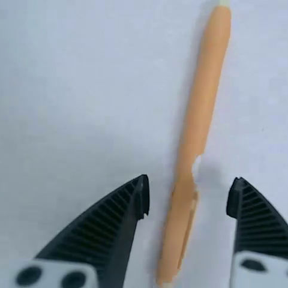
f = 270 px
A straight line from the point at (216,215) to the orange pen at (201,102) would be 7.1 cm long.
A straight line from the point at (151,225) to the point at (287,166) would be 9.2 cm long.
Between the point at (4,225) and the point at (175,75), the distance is 13.2 cm.
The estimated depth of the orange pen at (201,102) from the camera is 14.8 cm.
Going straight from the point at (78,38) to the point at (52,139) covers 5.6 cm.
